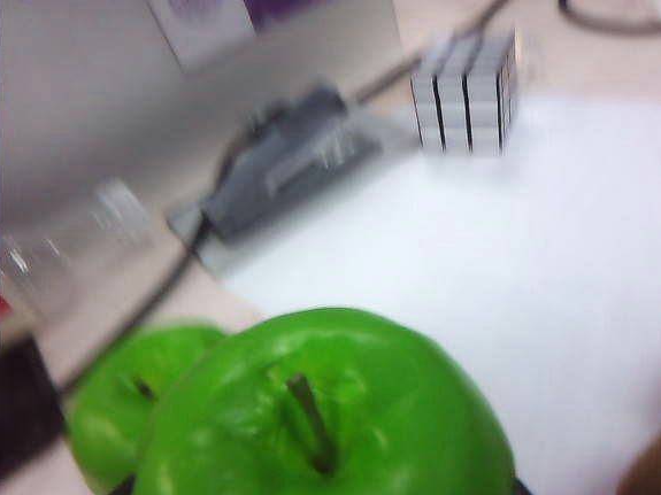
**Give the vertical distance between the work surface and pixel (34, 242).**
1.9 in

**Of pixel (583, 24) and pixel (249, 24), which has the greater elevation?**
Pixel (249, 24)

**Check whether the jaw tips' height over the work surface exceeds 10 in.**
No

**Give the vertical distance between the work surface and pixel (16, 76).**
4.9 in

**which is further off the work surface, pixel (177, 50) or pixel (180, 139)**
Pixel (177, 50)

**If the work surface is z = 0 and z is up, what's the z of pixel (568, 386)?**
0.0 in

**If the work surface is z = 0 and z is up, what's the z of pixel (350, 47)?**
1.5 in

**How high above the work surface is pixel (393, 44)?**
0.7 in

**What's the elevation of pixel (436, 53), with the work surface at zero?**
2.2 in

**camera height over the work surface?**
8.7 in

